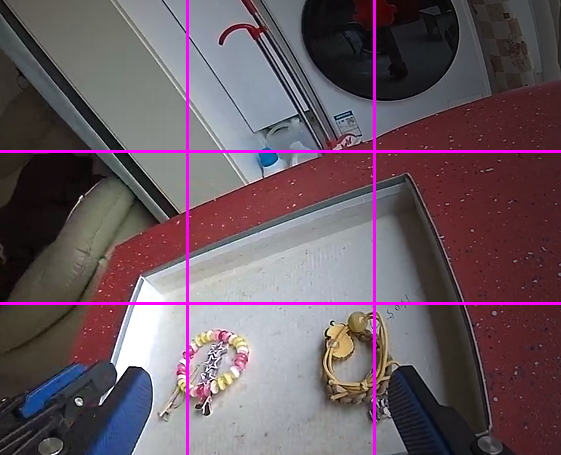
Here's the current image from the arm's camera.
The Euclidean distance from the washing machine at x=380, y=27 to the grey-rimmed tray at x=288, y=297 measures 39.8 inches.
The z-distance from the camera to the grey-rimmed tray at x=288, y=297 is 11.6 inches.
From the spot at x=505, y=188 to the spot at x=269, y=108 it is 42.0 inches.
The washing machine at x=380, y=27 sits 38.5 inches from the camera.
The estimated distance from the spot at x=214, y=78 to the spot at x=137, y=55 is 15.4 inches.
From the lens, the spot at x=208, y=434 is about 9.2 inches away.
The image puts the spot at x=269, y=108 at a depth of 48.7 inches.
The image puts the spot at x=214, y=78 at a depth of 46.0 inches.
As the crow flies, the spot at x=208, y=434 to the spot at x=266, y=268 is 6.2 inches.
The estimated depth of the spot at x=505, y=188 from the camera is 10.6 inches.
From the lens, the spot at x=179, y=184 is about 42.8 inches away.
